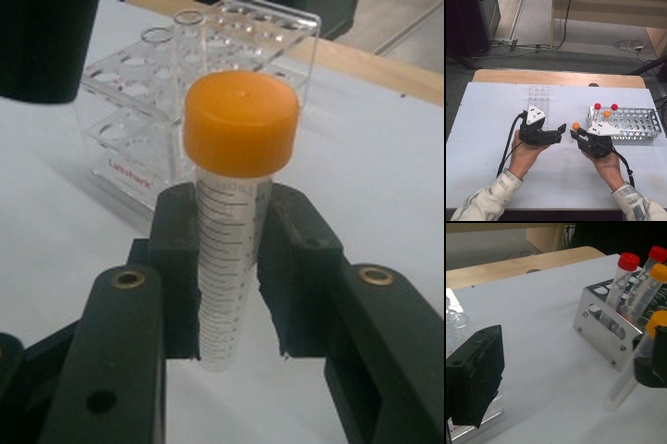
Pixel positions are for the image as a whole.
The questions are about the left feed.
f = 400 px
does the surface at column 172, row 380 exceed 0.27 m in distance from the camera
True or false? Answer: false
How far away does the orange-capped tube at column 233, row 199 sit from the point where this was shot? Answer in m. Answer: 0.073
What's the camera depth reading for the surface at column 222, row 307? Answer in m. Answer: 0.103
How much more depth does the surface at column 335, row 58 have than the surface at column 48, row 111? Answer in m. Answer: 0.114
How far from the orange-capped tube at column 233, row 199 is the surface at column 48, row 111? Answer in m. Answer: 0.305
Looking at this photo, is the surface at column 313, row 283 farther from the camera than the surface at column 407, row 206? True or false? Answer: false
Depth of the surface at column 73, row 150 from the viewer? Answer in m. Answer: 0.292
